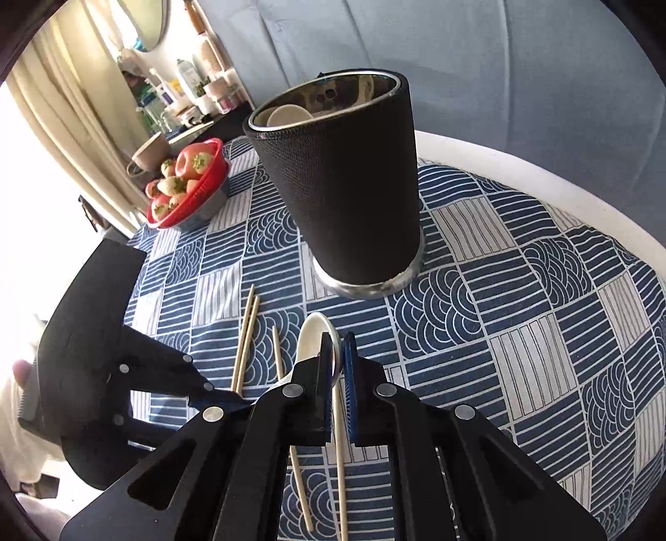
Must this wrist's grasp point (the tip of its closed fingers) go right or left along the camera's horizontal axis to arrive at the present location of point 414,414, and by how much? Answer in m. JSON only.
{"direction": "right", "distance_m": 0.024}

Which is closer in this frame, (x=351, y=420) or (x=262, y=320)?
(x=351, y=420)

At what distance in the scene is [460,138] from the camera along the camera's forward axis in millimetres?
298

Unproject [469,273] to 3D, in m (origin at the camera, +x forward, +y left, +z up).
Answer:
(0.209, -0.125, 0.003)

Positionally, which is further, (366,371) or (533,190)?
(533,190)

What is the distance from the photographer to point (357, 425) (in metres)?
0.069

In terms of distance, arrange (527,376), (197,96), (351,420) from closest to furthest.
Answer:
(351,420), (527,376), (197,96)

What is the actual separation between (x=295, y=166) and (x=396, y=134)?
0.186 ft

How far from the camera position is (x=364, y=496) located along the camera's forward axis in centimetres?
13.8

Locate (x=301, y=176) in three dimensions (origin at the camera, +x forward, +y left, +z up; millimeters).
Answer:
(132, 17, 55)

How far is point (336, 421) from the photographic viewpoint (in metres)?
0.174

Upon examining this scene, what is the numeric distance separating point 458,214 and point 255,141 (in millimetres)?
214

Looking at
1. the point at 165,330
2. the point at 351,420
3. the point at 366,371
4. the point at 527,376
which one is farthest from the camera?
the point at 165,330

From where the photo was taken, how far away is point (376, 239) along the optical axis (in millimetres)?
175

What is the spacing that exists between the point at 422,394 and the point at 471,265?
0.123m

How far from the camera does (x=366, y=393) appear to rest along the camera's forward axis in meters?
0.080

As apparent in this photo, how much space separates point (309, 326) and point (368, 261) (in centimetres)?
8.3

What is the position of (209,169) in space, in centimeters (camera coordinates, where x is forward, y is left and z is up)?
(30.3, 16.9, 14.8)

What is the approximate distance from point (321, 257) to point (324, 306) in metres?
0.048

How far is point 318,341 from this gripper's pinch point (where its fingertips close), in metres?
0.009

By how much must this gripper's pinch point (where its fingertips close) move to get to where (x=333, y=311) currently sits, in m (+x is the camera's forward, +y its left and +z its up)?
(0.099, 0.000, 0.005)

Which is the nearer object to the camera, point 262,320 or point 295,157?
point 295,157

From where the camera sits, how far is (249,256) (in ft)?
0.957

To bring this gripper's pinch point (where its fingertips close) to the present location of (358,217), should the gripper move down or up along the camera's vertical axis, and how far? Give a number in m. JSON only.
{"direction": "up", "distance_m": 0.073}

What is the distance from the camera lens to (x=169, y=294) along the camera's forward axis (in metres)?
0.310

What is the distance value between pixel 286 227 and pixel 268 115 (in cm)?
16.1

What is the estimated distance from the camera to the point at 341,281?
0.226m
